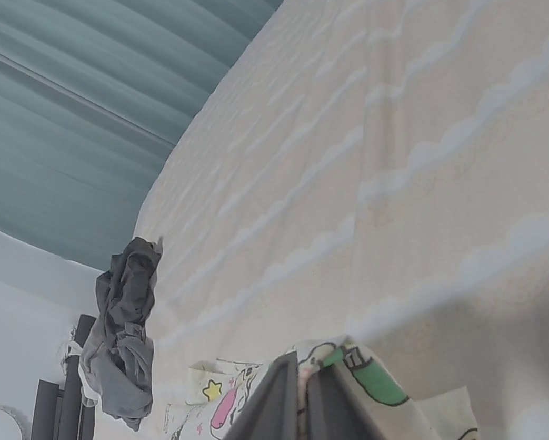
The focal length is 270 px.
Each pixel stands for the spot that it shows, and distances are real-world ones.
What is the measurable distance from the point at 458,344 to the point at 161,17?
1554 mm

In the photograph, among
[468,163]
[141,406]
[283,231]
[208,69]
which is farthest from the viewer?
[208,69]

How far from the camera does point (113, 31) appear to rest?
42.48 inches

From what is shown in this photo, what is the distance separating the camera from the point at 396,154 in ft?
0.569

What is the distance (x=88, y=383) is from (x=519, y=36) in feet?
3.709

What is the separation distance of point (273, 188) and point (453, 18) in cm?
24.0

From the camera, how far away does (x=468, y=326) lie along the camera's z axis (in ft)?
0.343

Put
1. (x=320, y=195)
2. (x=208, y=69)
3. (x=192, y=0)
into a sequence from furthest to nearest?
1. (x=208, y=69)
2. (x=192, y=0)
3. (x=320, y=195)

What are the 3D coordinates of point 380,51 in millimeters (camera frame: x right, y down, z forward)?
(100, -162, 224)

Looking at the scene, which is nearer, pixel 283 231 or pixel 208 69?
pixel 283 231

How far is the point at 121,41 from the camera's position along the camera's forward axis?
1121mm

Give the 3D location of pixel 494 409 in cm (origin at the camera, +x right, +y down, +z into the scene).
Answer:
(9.2, 8.2, 8.0)

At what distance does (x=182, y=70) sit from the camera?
1.291 m

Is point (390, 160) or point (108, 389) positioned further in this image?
point (108, 389)

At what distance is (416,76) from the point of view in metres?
0.178

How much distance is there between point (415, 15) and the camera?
0.636 feet

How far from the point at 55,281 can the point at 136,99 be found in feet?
5.980

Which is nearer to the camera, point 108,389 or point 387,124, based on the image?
point 387,124

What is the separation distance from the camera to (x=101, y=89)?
1273mm

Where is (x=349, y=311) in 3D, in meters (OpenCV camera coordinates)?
(0.047, 0.058, 0.163)

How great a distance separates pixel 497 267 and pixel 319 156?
184 mm

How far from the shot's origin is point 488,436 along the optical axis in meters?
0.077

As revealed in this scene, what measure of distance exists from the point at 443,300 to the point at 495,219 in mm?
48
